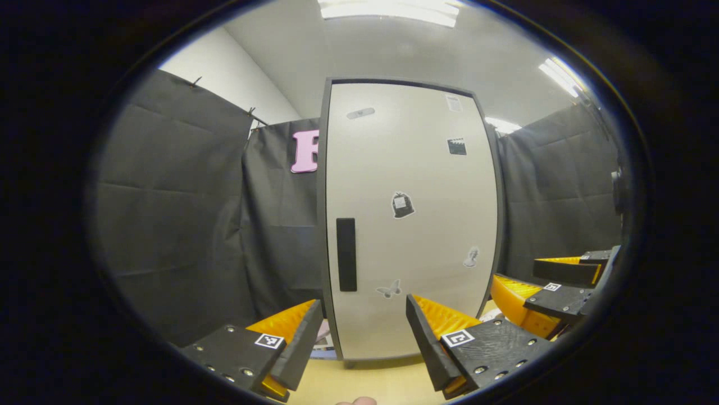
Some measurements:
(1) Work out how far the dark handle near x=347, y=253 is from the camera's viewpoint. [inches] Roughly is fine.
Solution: 11 inches
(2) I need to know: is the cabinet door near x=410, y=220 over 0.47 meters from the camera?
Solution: No
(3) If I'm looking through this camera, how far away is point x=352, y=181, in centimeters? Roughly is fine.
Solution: 31 centimeters
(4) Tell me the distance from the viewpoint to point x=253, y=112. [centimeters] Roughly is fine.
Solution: 108 centimeters
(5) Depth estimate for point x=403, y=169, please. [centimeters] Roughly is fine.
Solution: 31 centimeters
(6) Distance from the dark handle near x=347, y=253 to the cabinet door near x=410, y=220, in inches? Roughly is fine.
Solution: 5 inches
